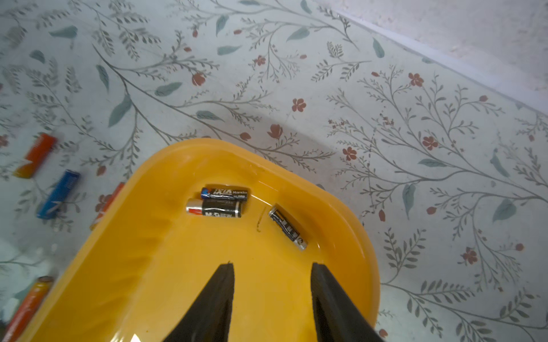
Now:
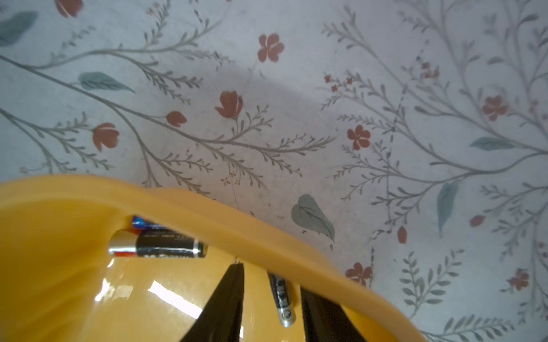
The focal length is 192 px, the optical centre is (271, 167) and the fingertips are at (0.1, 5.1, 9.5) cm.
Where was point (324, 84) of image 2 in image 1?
[328, 124]
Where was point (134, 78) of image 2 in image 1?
[225, 115]
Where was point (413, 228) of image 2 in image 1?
[389, 211]
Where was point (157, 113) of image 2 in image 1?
[235, 133]
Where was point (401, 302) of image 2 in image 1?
[386, 264]
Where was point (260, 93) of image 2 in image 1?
[292, 126]
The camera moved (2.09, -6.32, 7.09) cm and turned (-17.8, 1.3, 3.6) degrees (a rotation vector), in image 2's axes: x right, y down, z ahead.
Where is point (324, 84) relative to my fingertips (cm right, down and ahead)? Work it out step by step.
In image 1: (328, 124)
Lens distortion: small
With the camera's turn undone = (328, 124) rotated by (17.8, -1.3, -3.6) degrees = (325, 51)
Parallax in y = 51 − 84 = -33 px
Pixels from centre = 51 − 167 = -116 px
Depth = (focal length × move down − pixels from centre × move ahead) ÷ parallax = (192 × (-6.32) − (-116) × 7.09) ÷ (-33) = (-1213.44 − (-822.44)) ÷ (-33) = -391 ÷ (-33) = 11.8 cm
Right of the camera ≈ 3.2 cm
Down from the camera ≈ -4.8 cm
From the fingertips = (right, down, depth) − fingertips = (3.2, -4.8, 11.8) − (0.1, 5.1, 9.5) = (3.1, -9.9, 2.3) cm
If I closed now, would that point be between the fingertips? no
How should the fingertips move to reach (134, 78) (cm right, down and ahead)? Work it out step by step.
In image 1: (225, 115)
Lens distortion: small
With the camera's turn undone = (225, 115) rotated by (17.8, -1.3, -3.6) degrees = (207, 46)
Parallax in x = 207 − 134 = 73 px
Pixels from centre = 207 − 271 = -64 px
Depth = (focal length × move right − pixels from centre × move ahead) ÷ parallax = (192 × 2.09 − (-64) × 7.09) ÷ 73 = (401.28 − (-453.76)) ÷ 73 = 855.04 ÷ 73 = 11.7 cm
Right of the camera ≈ -8.4 cm
Down from the camera ≈ -5.1 cm
From the fingertips = (right, down, depth) − fingertips = (-8.4, -5.1, 11.7) − (0.1, 5.1, 9.5) = (-8.5, -10.2, 2.2) cm
If I closed now, would that point be between the fingertips? no
